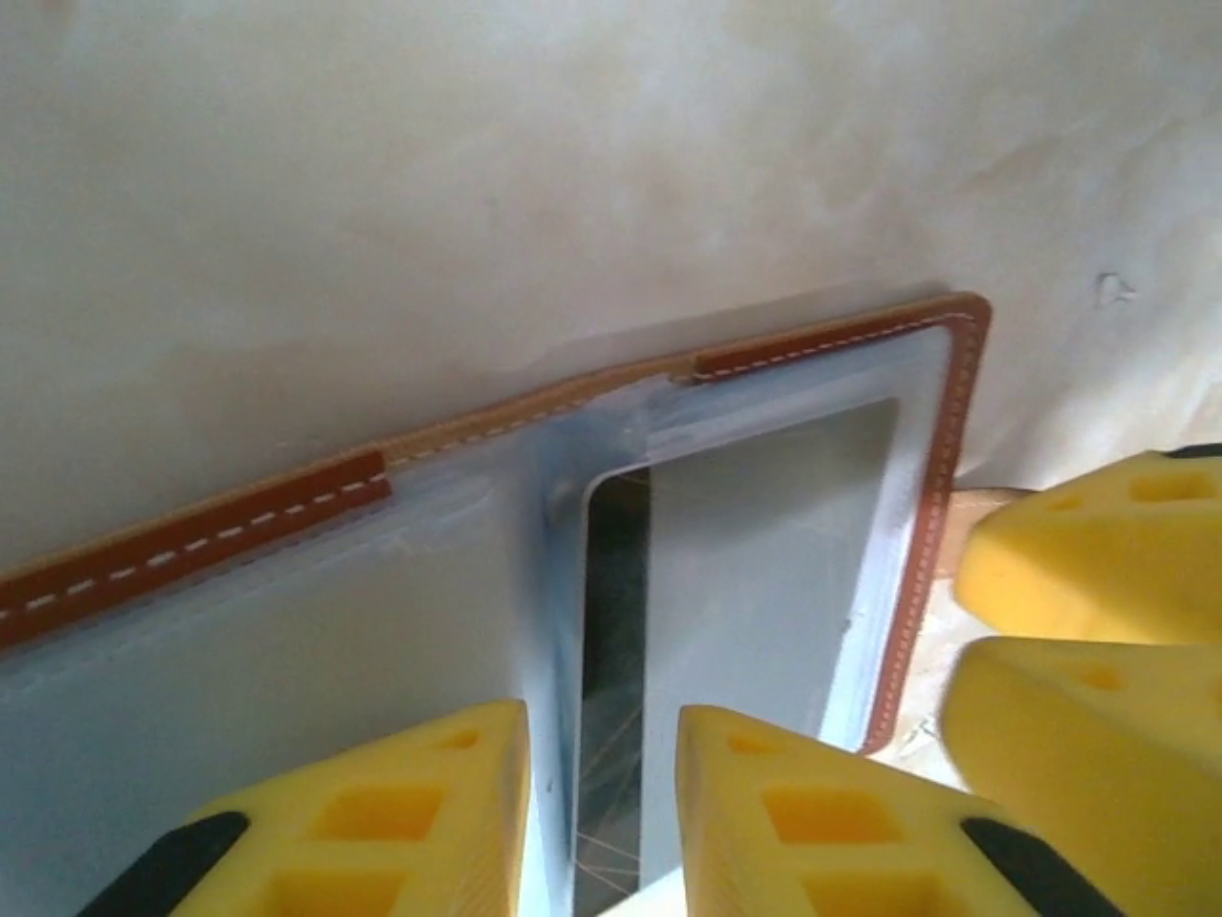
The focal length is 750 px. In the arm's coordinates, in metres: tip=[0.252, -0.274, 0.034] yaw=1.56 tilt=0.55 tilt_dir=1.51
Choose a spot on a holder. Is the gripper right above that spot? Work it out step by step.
Holder: pixel (287, 633)
Where the gripper would land: (550, 670)
Offset right in the picture ~ -0.032 m
Offset up in the picture ~ 0.018 m
Picture right, in the arm's axes = (cos(yaw), sin(yaw)) = (cos(1.56), sin(1.56)) = (0.011, 1.000)
Picture up, in the arm's axes = (-sin(yaw), cos(yaw)) = (-1.000, 0.011)
Move = offset right * picture right + offset up * picture up = -0.032 * (0.011, 1.000) + 0.018 * (-1.000, 0.011) = (-0.018, -0.032) m
Target = tip + move = (0.252, -0.274) + (-0.018, -0.032) = (0.234, -0.306) m
Distance to move = sqrt((-0.018)**2 + (-0.032)**2) = 0.037 m
Lined up (within 0.02 m)? 0.037 >= 0.02, so no
